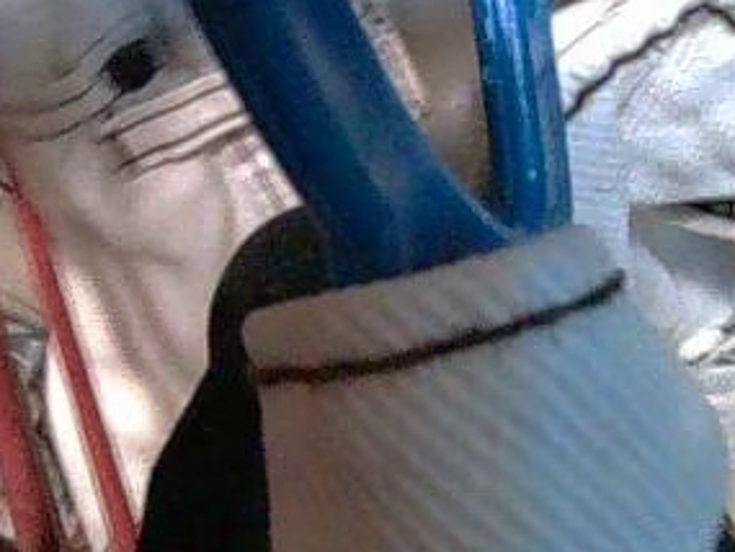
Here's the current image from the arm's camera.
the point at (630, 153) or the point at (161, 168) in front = point at (630, 153)
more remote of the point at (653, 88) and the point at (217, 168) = point at (217, 168)
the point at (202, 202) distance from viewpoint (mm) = 134
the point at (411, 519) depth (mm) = 57
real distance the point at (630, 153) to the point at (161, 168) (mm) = 69
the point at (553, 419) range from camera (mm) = 57
